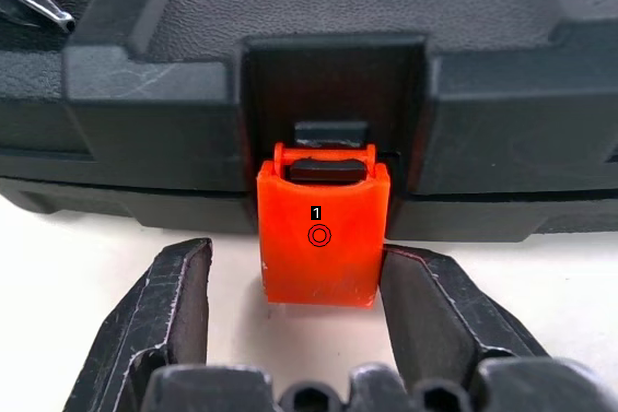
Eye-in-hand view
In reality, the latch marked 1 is 28mm wide.
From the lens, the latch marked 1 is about 99mm away.
